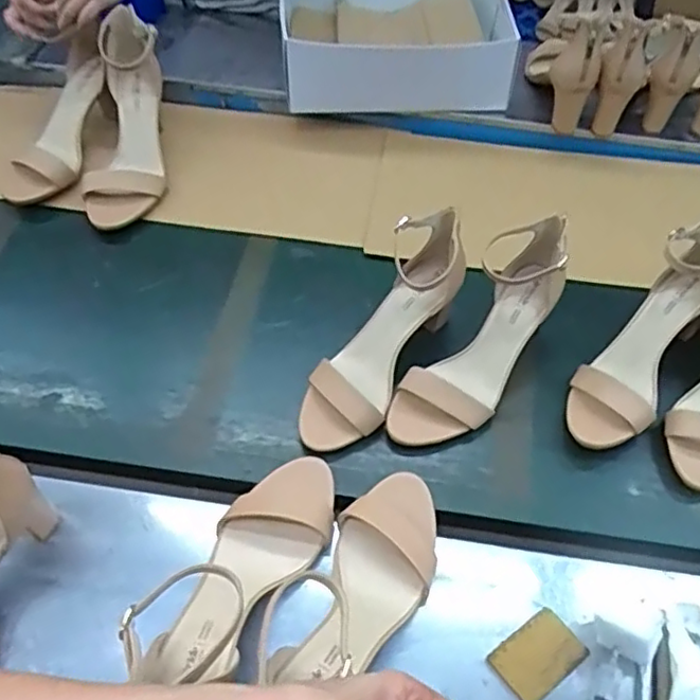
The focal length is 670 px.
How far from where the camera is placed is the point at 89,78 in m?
1.015

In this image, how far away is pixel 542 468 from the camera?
2.321 feet

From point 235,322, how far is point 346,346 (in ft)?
0.503

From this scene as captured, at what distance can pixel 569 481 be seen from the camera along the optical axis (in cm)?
69.7

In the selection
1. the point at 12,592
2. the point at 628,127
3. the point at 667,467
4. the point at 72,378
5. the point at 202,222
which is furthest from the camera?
the point at 628,127

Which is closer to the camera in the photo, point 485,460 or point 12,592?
point 12,592

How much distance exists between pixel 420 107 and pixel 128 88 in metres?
0.420

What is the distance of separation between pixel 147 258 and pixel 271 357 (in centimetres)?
23.5

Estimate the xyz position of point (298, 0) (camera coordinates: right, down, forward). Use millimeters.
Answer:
(-83, -568, 1141)

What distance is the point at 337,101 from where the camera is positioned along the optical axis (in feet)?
3.389

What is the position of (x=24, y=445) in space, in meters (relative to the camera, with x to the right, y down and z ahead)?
(-0.349, 0.104, 0.739)

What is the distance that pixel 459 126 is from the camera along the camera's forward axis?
103.9 cm

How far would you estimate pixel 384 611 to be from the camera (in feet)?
1.846

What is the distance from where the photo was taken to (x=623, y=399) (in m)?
0.723

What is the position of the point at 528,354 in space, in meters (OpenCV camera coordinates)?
(0.214, 0.005, 0.794)

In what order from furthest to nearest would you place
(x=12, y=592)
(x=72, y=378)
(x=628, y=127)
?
(x=628, y=127)
(x=72, y=378)
(x=12, y=592)

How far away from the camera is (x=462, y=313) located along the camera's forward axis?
2.748 feet

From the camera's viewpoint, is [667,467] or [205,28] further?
[205,28]

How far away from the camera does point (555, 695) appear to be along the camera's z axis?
53.6 centimetres

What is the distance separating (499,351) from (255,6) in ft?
2.776

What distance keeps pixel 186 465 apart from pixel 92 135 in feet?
1.923

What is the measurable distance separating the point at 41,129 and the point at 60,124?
5.2cm
